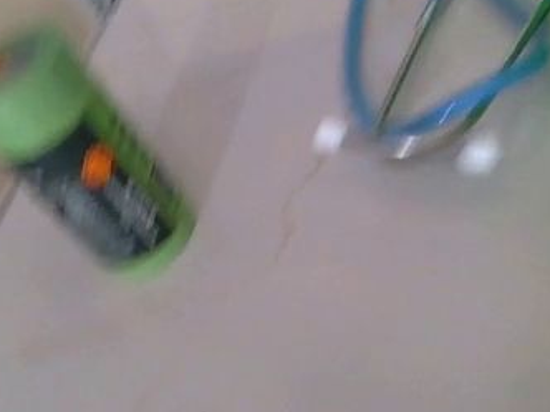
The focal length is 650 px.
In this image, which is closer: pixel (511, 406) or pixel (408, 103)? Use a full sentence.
Out of pixel (511, 406) and pixel (408, 103), closest to the camera is pixel (511, 406).

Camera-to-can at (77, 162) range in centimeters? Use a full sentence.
From where the picture was taken, the can at (77, 162) is about 24.8cm away.

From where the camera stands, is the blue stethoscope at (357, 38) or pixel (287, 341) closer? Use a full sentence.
Checking the blue stethoscope at (357, 38) against pixel (287, 341), the one with less depth is pixel (287, 341).

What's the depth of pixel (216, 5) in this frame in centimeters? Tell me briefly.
Pixel (216, 5) has a depth from the camera of 43.8cm.

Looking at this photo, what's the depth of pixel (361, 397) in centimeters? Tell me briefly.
Pixel (361, 397) sits 21.9cm from the camera.

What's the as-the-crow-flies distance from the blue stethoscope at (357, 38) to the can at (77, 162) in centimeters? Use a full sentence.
As the crow flies, the blue stethoscope at (357, 38) to the can at (77, 162) is 16.6cm.

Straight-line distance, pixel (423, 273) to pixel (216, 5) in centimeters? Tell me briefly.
The straight-line distance between pixel (423, 273) and pixel (216, 5) is 27.3cm.

